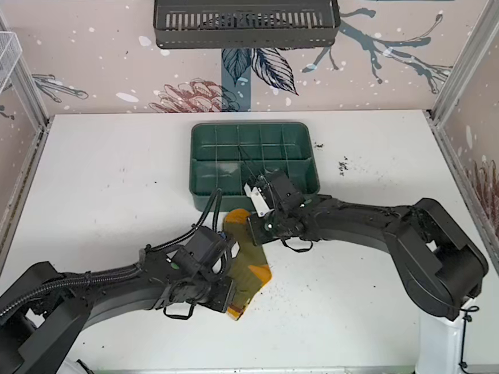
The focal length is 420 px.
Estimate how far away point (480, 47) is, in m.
1.06
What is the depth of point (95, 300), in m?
0.49
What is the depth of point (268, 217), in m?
0.86
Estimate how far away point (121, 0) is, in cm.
99.8
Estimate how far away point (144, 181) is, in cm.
107.9
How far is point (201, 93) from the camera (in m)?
1.22
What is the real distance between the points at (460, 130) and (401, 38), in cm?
32.9
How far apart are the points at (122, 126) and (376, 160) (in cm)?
72.5
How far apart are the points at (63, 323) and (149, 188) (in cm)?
64.5
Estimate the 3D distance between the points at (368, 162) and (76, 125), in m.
0.84
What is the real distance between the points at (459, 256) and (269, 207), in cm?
34.6
